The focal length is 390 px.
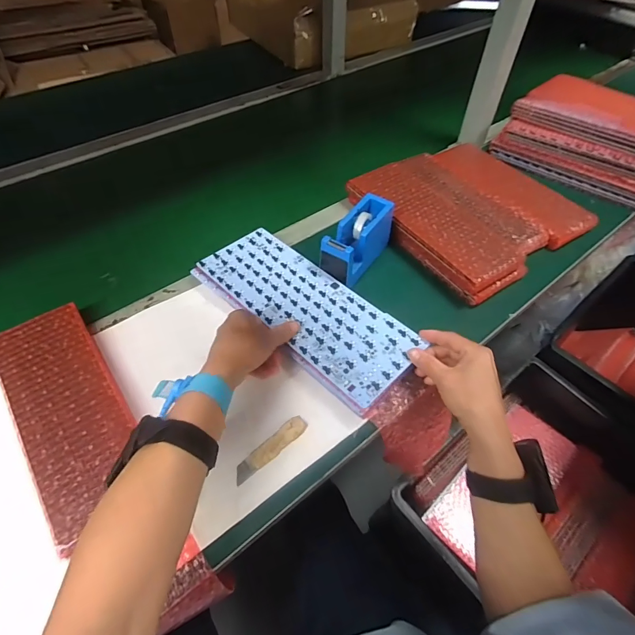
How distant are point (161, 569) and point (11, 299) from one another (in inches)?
26.66

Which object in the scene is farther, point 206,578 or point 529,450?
point 529,450

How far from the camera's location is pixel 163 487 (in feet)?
0.956

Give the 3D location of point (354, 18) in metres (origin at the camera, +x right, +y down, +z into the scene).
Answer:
(0.102, -0.818, 1.070)

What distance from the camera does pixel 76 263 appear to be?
0.803 m

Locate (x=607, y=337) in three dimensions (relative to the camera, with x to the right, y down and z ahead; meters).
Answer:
(0.795, 0.055, 1.073)

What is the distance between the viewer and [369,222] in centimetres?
54.7

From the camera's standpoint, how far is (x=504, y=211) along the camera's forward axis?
64.7cm

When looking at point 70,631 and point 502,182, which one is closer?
point 70,631

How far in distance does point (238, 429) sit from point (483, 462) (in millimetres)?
258

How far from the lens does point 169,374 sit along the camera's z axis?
0.470 meters

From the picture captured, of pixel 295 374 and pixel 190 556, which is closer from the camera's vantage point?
pixel 190 556

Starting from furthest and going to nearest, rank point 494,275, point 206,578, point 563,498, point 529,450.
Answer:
point 563,498
point 494,275
point 529,450
point 206,578

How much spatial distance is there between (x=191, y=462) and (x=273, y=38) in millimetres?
1186

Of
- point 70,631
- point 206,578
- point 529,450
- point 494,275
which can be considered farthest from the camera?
point 494,275

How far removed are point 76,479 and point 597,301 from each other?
3.959ft

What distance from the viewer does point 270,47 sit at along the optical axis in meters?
1.126

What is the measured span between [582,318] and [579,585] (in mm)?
703

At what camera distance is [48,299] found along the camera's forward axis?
0.769 m

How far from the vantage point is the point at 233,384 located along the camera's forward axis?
1.207 feet

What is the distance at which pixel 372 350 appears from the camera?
461mm

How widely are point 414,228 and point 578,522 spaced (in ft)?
1.932

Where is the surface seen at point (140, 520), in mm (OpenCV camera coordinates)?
(-124, 142, 273)
